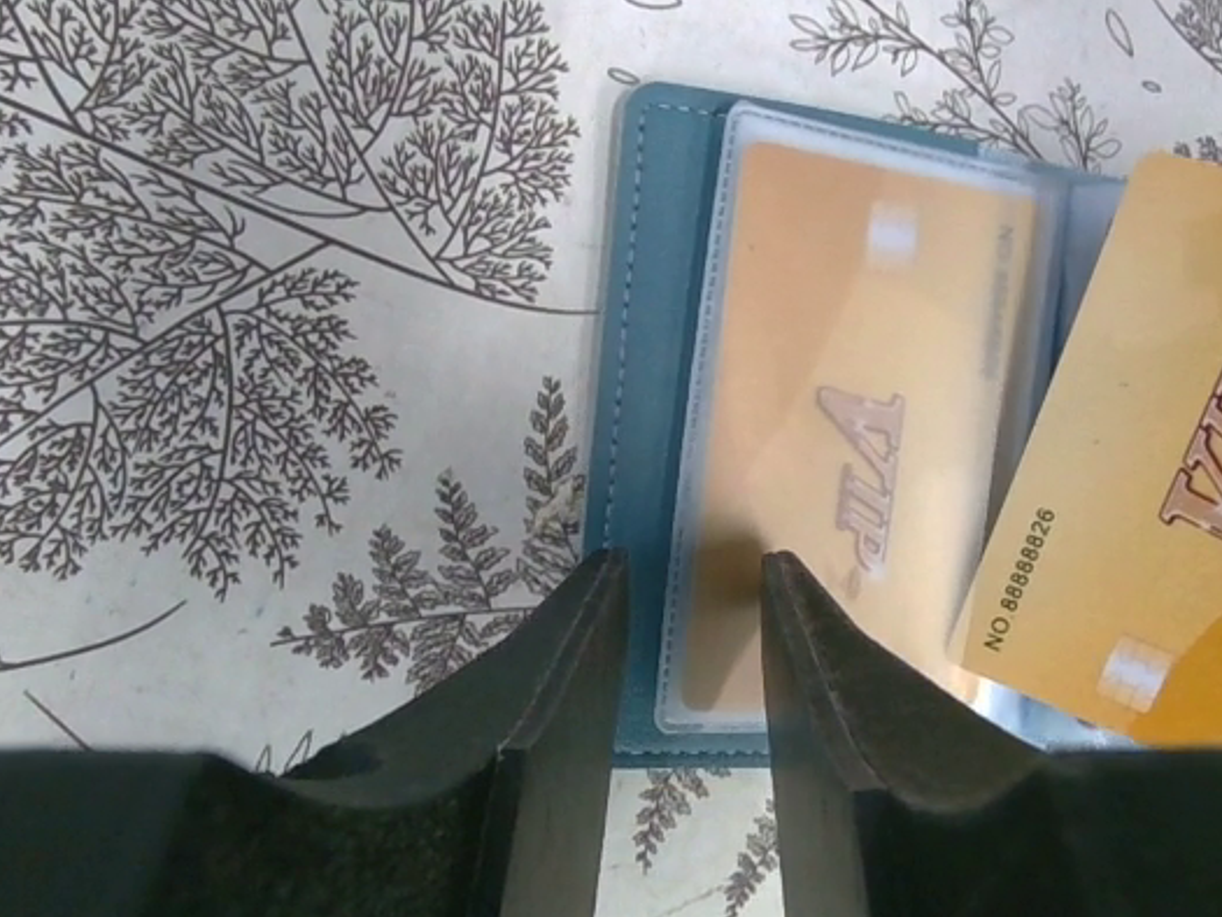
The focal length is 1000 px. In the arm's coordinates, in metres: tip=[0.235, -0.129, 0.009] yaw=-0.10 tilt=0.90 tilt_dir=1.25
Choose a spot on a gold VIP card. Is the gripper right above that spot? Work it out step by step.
Gold VIP card: pixel (867, 310)
Going straight down, the gripper lands at: (684, 568)
Error right in the image ≈ 0.029 m
Error up in the image ≈ 0.041 m
Image right, in the arm's axes = (cos(yaw), sin(yaw)) = (cos(-0.10), sin(-0.10)) = (0.995, -0.100)
Image up, in the arm's axes = (-sin(yaw), cos(yaw)) = (0.100, 0.995)
Move = error right × image right + error up × image up = 0.029 × (0.995, -0.100) + 0.041 × (0.100, 0.995) = (0.033, 0.038) m
New position = tip + move = (0.235, -0.129) + (0.033, 0.038) = (0.268, -0.091) m
Distance to move = √(0.033² + 0.038²) = 0.050 m
Lined up (within 0.02 m)? 0.050 ≥ 0.02, so no
